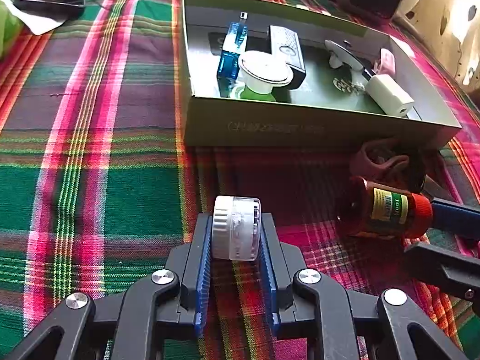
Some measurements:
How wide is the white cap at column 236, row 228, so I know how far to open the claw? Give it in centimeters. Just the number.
1.9
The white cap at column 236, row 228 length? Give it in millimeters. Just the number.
26
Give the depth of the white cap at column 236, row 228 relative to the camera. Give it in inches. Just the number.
4.1
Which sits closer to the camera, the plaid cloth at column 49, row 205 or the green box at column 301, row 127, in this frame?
plaid cloth
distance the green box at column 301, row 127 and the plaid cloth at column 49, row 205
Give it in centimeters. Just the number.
14.0
